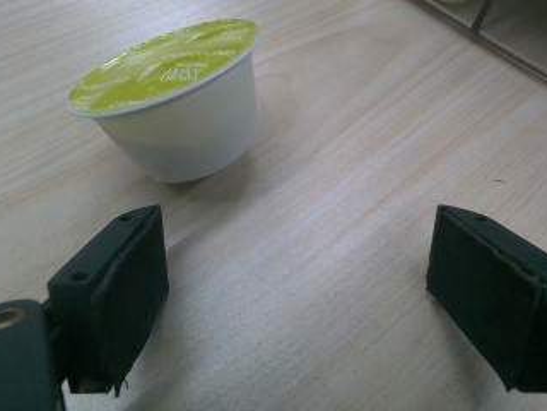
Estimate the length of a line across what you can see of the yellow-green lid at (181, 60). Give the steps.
Real size: about 5.2 cm
Endpoints: (69, 103), (256, 33)
Size in pixels = sqrt((256 - 69)^2 + (103 - 33)^2) = 200 px
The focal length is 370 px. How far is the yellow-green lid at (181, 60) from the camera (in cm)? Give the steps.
Depth = focal length * real size / size in pixels = 370 * 5.2 / 200 = 9.6 cm
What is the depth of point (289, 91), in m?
0.144
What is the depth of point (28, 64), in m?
0.150
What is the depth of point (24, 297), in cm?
10.5
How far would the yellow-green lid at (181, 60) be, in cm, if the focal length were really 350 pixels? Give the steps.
Depth = focal length * real size / size in pixels = 350 * 5.2 / 200 = 9.1 cm
